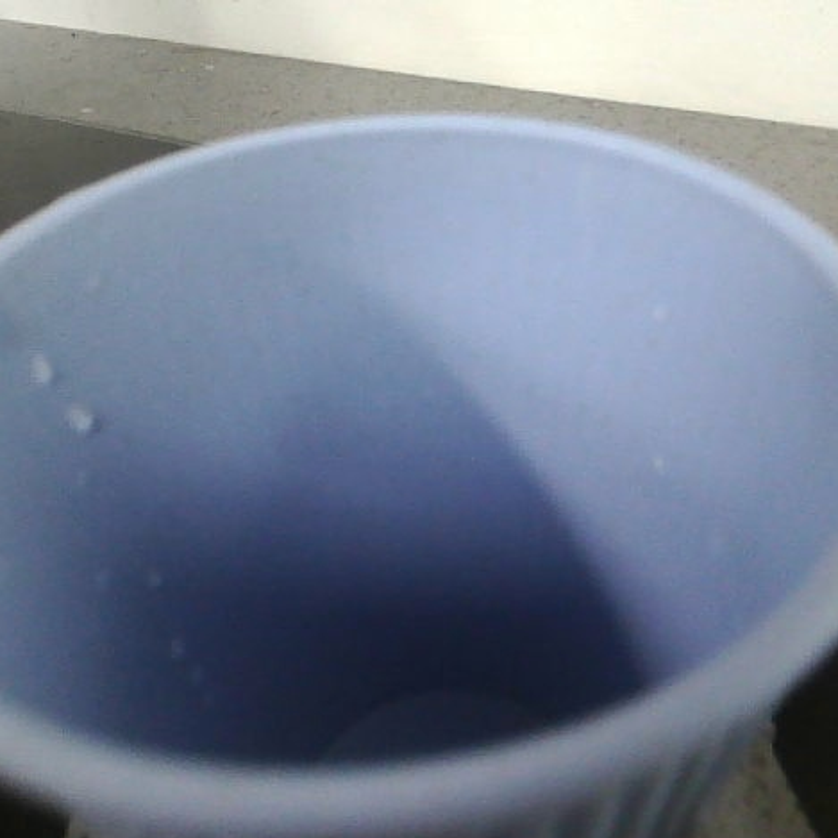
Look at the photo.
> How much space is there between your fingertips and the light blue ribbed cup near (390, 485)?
1.0 inches
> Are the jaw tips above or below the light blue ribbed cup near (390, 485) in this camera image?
below
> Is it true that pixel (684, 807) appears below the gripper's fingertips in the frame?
yes
